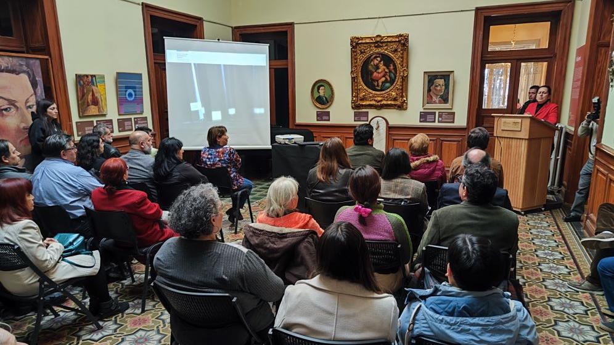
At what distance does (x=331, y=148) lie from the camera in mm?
3240

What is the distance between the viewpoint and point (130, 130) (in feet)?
18.7

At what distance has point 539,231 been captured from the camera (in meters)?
4.28

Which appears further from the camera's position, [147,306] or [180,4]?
[180,4]

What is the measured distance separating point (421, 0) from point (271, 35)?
300 cm

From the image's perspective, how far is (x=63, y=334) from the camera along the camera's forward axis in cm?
257

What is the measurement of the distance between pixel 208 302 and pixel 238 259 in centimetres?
20

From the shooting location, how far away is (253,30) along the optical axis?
7.81 metres

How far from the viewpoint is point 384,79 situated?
7.08 m

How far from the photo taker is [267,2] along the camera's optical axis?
24.9 ft

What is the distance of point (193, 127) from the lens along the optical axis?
654 centimetres

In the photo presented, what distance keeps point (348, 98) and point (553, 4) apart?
11.6ft

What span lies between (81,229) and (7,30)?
3.10m

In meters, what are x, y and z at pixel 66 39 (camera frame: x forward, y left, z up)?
(4.72, 2.94, 1.63)

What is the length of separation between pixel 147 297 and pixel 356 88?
540cm

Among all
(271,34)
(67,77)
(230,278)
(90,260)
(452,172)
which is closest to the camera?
(230,278)

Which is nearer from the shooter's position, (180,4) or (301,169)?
(301,169)

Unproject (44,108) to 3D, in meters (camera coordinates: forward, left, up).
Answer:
(4.13, 2.82, 0.68)

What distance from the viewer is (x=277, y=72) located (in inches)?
316

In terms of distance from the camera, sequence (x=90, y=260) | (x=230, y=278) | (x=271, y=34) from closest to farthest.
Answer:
(x=230, y=278)
(x=90, y=260)
(x=271, y=34)

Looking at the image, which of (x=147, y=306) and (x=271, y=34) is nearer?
(x=147, y=306)

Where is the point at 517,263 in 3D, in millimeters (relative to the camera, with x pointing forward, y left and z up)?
(3568, -1949, -842)

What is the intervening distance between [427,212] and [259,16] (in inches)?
239
